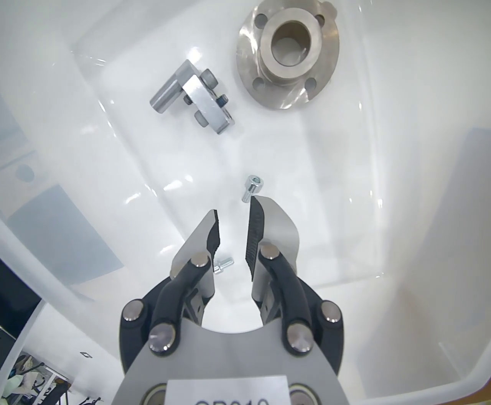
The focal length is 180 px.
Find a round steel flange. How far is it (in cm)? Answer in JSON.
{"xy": [280, 82], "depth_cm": 10.1}
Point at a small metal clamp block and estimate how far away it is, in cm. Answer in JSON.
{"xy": [186, 80], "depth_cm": 9.9}
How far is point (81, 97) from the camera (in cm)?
13.3
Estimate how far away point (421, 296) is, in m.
0.19
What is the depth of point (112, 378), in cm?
153.8
